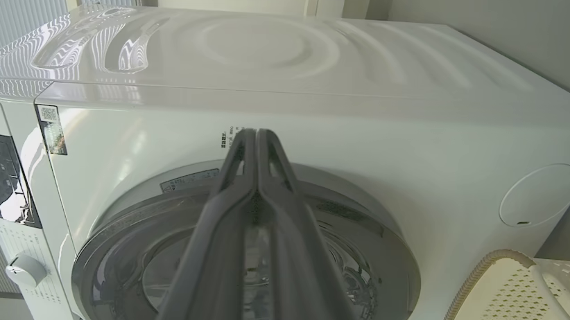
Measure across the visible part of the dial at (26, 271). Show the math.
Real size: about 5.3 cm
Opposite edges: (12, 258), (39, 283)
Apparent size = sqrt((39 - 12)^2 + (283 - 258)^2) = 37 px
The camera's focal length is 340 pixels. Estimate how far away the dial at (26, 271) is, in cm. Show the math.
Depth = focal length * real size / apparent size = 340 * 5.3 / 37 = 48.7 cm
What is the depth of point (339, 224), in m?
0.398
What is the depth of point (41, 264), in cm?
49.9
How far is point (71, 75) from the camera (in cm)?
42.7
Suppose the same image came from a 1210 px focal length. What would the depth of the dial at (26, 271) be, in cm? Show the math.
Depth = focal length * real size / apparent size = 1210 * 5.3 / 37 = 173.3 cm
